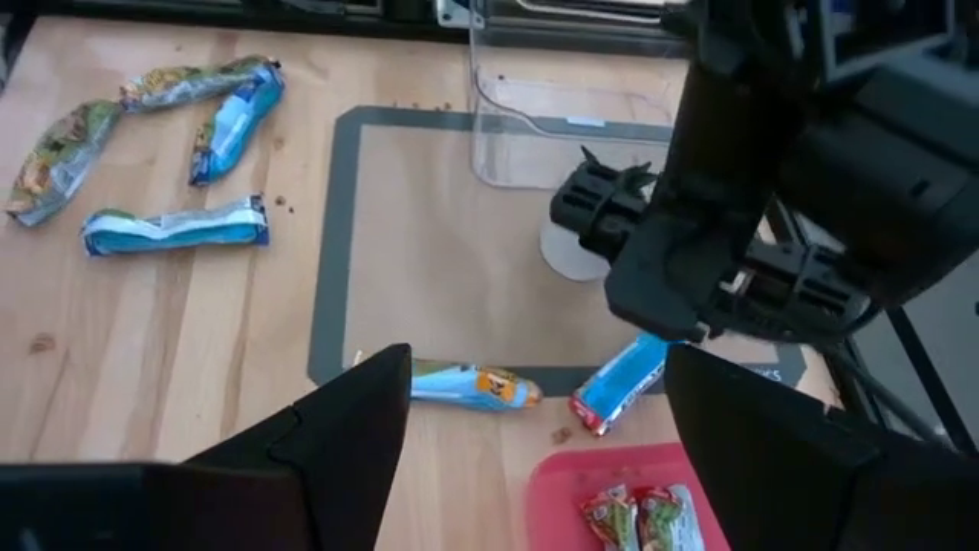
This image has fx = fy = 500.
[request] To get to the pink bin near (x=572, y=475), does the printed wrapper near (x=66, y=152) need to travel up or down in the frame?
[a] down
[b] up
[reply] a
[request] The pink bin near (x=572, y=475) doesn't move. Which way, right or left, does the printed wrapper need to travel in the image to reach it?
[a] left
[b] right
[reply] b
